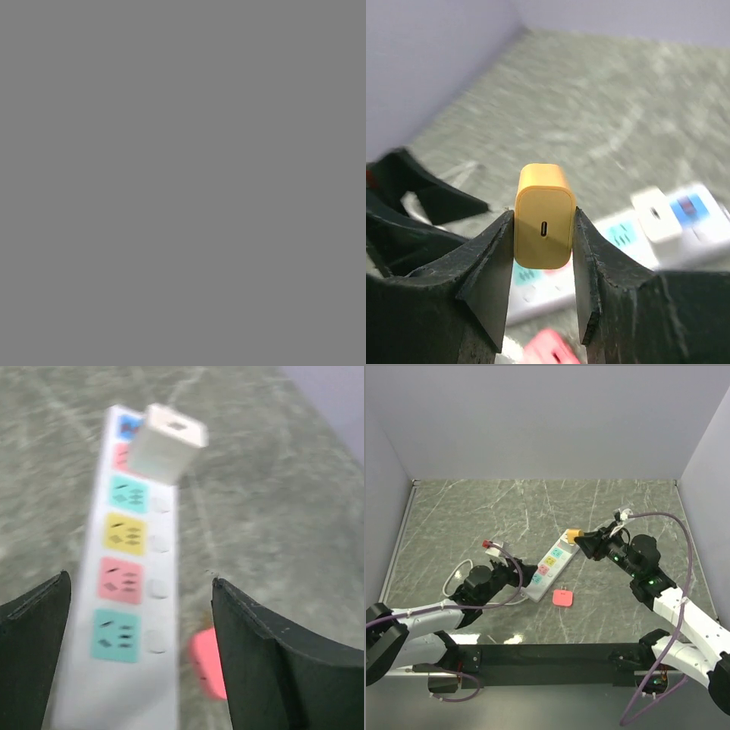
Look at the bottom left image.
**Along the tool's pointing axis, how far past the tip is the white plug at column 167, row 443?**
15.9 cm

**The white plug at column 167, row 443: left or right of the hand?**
right

